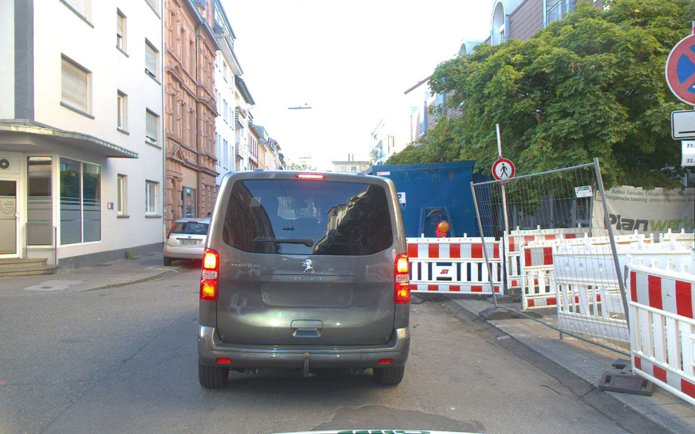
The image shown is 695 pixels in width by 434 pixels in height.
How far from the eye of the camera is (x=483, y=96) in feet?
37.0

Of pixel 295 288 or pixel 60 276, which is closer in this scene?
pixel 295 288

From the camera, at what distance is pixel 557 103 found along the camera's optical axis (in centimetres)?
1002

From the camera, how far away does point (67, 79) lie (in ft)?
54.6

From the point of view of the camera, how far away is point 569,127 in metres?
9.54

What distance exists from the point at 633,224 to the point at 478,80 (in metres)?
3.81

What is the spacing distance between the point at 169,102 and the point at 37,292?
1593cm

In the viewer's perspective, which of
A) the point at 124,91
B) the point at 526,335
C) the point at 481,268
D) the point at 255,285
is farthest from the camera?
the point at 124,91

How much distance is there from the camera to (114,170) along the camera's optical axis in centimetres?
1987

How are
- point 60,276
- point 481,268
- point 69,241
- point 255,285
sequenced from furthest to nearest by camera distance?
point 69,241 → point 60,276 → point 481,268 → point 255,285

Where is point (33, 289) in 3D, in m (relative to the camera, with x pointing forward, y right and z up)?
(12.67, -6.94, -1.58)

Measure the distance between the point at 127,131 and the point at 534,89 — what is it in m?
15.0

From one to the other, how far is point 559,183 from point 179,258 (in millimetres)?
11843

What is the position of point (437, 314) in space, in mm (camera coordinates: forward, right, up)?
(9581, 1375, -1581)

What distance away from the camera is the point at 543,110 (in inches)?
493

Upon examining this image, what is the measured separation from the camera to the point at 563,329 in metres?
6.91

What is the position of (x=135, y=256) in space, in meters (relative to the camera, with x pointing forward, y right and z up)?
(22.07, -8.21, -1.53)

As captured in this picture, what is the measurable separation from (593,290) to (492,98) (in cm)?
503

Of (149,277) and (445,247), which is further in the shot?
(149,277)

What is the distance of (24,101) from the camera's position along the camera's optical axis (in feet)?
45.9

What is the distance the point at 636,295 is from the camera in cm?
510

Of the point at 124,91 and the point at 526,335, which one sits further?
the point at 124,91

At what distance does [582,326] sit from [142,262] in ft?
53.7
